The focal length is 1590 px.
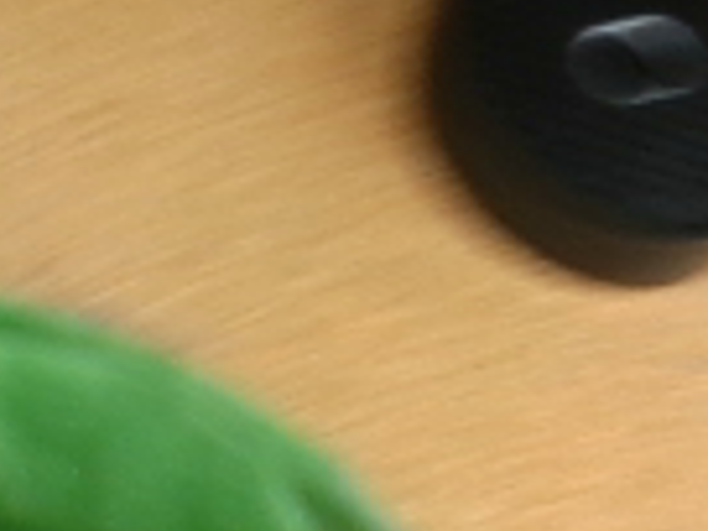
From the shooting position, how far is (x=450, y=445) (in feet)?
1.359

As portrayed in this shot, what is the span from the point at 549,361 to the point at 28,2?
172mm

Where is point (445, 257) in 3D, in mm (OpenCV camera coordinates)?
(25, -2, 440)

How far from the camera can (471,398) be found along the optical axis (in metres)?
0.423

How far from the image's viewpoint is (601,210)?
43.0 cm

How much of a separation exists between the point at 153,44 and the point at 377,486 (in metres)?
0.138

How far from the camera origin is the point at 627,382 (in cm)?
44.2

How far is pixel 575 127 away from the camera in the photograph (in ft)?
1.444

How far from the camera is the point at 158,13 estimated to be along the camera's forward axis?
44.5 centimetres

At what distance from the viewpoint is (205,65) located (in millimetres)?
442

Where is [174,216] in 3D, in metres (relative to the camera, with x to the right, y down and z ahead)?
(-0.047, -0.013, 0.417)

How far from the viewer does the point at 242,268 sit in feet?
1.367

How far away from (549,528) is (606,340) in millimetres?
60

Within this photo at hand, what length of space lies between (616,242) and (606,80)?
48 mm

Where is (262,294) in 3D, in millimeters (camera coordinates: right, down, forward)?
(-24, 8, 415)

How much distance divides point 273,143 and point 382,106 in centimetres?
3.8

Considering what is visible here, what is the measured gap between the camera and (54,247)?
1.314ft
